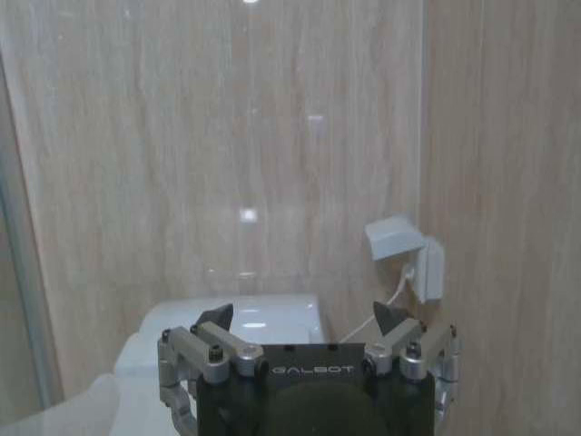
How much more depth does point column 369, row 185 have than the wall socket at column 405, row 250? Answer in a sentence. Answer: Point column 369, row 185 is 12.7 centimeters farther back.
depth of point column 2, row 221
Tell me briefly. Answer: Around 79.1 centimeters.
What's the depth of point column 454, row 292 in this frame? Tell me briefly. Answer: Close to 60.5 centimeters.
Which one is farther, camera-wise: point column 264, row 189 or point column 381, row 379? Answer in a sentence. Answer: Point column 264, row 189 lies farther out.
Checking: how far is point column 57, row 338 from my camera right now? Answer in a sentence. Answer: It's 88.4 centimeters away.
